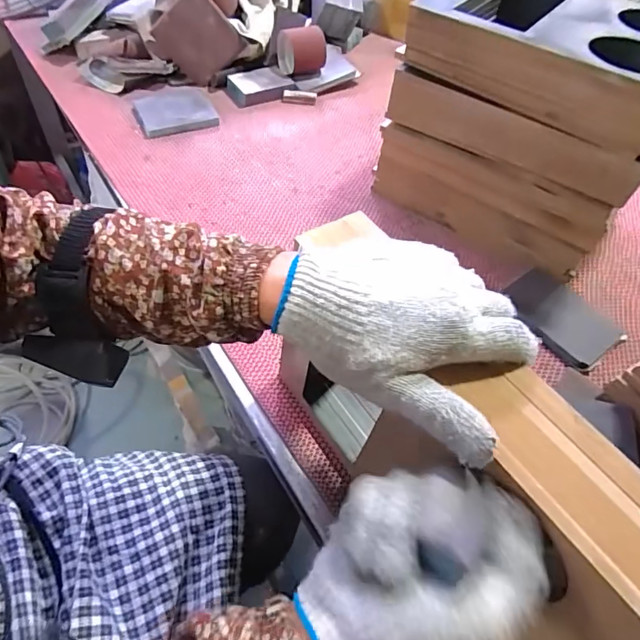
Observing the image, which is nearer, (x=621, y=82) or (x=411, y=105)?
(x=621, y=82)

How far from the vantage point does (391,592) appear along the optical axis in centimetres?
24.1

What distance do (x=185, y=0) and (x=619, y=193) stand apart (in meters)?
0.655

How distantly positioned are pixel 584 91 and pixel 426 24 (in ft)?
0.569

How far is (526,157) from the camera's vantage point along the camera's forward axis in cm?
54.1

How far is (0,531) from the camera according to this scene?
40.1 centimetres

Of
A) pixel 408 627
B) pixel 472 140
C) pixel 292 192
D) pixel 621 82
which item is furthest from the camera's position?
pixel 292 192

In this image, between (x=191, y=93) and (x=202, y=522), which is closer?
(x=202, y=522)

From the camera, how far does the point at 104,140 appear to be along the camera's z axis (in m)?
0.692

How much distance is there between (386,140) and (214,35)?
0.367 m

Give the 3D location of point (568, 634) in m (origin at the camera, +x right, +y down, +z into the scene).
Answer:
(0.125, 0.161, 0.269)

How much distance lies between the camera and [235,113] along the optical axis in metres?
0.756

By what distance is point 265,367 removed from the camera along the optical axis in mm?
494

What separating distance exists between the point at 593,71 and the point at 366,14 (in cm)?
65.1

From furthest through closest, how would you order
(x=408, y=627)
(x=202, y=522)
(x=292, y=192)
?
1. (x=292, y=192)
2. (x=202, y=522)
3. (x=408, y=627)

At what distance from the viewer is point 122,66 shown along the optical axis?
74.7cm

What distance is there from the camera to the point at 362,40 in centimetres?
95.4

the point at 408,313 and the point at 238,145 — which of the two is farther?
the point at 238,145

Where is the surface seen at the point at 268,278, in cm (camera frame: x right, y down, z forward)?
(-3.2, -2.5, 27.0)

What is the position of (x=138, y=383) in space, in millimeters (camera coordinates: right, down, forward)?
(-476, 159, 1176)

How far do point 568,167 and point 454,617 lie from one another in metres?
0.463

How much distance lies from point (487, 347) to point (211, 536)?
0.361m

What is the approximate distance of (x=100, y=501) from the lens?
1.527ft
